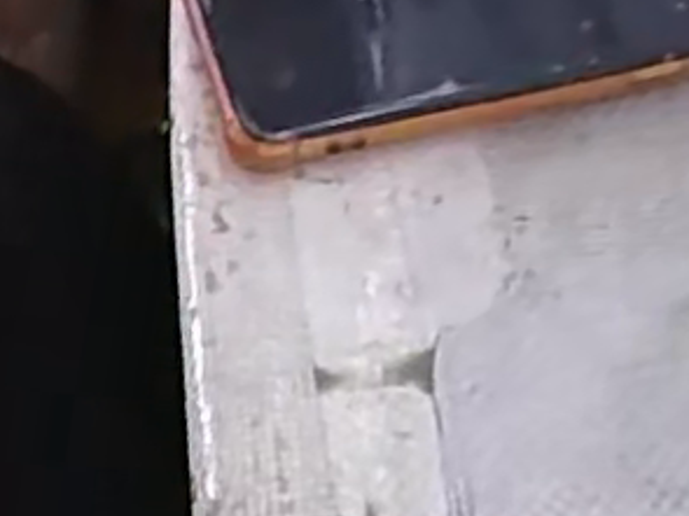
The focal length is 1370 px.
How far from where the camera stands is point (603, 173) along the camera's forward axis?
324mm

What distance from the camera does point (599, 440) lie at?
284 mm

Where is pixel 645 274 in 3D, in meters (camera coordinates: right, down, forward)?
(0.065, 0.004, 0.308)

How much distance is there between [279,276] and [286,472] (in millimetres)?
48

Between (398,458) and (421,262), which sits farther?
(421,262)

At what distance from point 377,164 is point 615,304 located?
0.200 feet

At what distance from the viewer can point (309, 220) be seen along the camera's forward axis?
0.311m

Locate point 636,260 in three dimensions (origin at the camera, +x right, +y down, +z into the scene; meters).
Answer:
(0.064, 0.001, 0.310)

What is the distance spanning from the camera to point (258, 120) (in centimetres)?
31.6

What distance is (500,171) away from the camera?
0.322 meters

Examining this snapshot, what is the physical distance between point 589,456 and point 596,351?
0.084 ft

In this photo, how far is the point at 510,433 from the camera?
0.285 m

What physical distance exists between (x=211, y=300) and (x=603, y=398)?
85mm

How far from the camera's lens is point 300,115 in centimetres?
31.5

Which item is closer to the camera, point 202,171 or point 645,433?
point 645,433

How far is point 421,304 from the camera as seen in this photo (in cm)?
29.8

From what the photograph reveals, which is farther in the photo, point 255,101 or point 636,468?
point 255,101

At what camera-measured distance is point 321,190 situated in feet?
1.033

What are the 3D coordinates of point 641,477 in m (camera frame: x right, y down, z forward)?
(0.058, 0.043, 0.280)

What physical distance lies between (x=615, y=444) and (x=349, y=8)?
122 millimetres

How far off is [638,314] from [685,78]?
0.064 m
